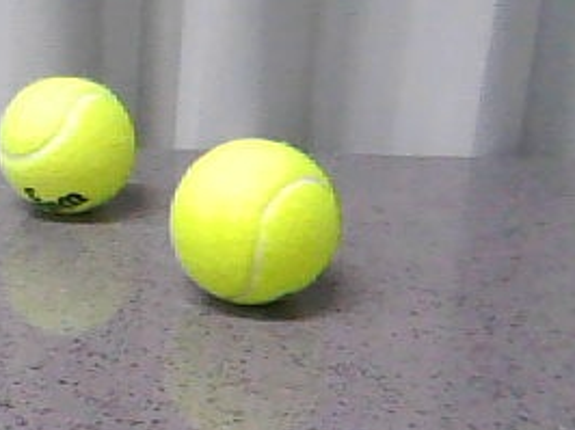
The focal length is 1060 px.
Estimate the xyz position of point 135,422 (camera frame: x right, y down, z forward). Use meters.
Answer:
(-0.048, 0.066, 0.331)

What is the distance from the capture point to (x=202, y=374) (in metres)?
0.368

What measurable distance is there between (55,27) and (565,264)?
32.5cm

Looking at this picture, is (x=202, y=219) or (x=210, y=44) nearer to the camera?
(x=202, y=219)

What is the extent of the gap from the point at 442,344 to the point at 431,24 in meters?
0.297

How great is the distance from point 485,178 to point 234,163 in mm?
263

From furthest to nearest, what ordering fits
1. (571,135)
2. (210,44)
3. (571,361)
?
(571,135), (210,44), (571,361)

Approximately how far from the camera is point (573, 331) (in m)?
0.431

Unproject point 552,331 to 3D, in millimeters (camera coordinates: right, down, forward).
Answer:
(102, 46, 430)

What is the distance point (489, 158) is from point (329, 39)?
123mm

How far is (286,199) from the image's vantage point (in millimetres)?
406

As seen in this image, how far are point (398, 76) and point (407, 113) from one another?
0.023m

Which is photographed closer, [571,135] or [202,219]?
[202,219]

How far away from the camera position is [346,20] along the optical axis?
26.19 inches

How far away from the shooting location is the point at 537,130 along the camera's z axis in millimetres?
706

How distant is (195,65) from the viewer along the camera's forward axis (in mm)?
652

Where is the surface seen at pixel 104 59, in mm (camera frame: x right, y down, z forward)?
(-114, -98, 662)

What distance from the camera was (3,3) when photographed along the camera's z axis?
0.629 metres

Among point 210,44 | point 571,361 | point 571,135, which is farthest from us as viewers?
point 571,135

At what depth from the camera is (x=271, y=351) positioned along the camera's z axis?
0.390 metres

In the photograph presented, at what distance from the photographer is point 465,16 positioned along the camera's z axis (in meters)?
0.651

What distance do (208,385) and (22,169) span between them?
0.185 metres
